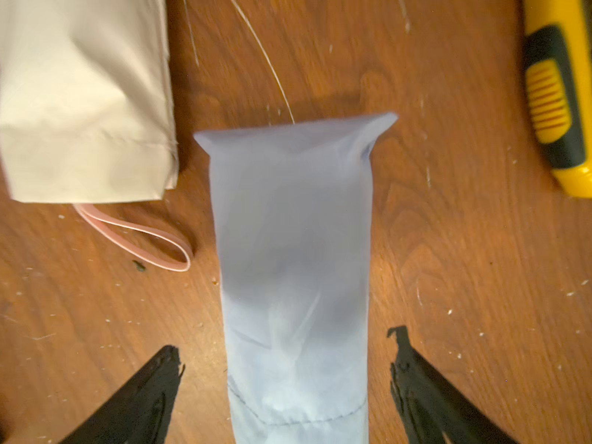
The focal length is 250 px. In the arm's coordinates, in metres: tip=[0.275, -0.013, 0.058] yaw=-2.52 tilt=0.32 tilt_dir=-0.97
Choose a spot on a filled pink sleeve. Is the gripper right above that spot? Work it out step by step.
Filled pink sleeve: at (79, 96)
Going straight down, the gripper lands at: (291, 329)
Error right in the picture ≈ -0.086 m
Error up in the picture ≈ 0.094 m
Picture right, in the arm's axes = (cos(yaw), sin(yaw)) = (cos(-2.52), sin(-2.52)) = (-0.813, -0.582)
Picture up, in the arm's axes = (-sin(yaw), cos(yaw)) = (0.582, -0.813)
Move = error right × picture right + error up × picture up = -0.086 × (-0.813, -0.582) + 0.094 × (0.582, -0.813) = (0.125, -0.026) m
Goal = tip + move = (0.275, -0.013) + (0.125, -0.026) = (0.400, -0.039) m
Length of the move = √(0.125² + (-0.026)²) = 0.128 m
Lined up (within 0.02 m)? 0.128 ≥ 0.02, so no
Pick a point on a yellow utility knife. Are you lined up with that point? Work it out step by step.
Yellow utility knife: at (578, 96)
Going straight down, the gripper lands at: (291, 329)
Error right in the picture ≈ 0.126 m
Error up in the picture ≈ 0.099 m
Picture right, in the arm's axes = (cos(yaw), sin(yaw)) = (cos(-2.52), sin(-2.52)) = (-0.813, -0.582)
Picture up, in the arm's axes = (-sin(yaw), cos(yaw)) = (0.582, -0.813)
Move = error right × picture right + error up × picture up = 0.126 × (-0.813, -0.582) + 0.099 × (0.582, -0.813) = (-0.045, -0.154) m
Goal = tip + move = (0.275, -0.013) + (-0.045, -0.154) = (0.230, -0.167) m
Length of the move = √((-0.045)² + (-0.154)²) = 0.160 m
Lined up (within 0.02 m)? 0.160 ≥ 0.02, so no
